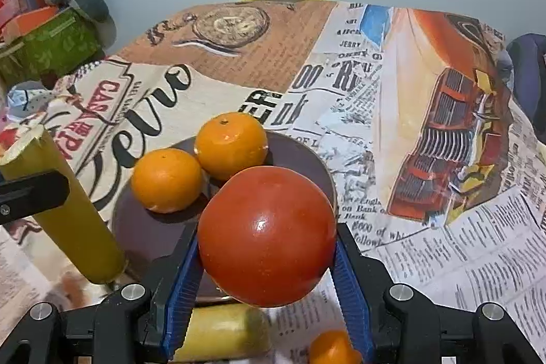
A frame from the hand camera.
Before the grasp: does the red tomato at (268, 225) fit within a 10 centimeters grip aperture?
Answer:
yes
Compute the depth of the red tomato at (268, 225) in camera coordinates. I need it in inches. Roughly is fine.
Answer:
approx. 4 inches
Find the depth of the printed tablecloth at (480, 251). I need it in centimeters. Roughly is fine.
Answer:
approx. 20 centimeters
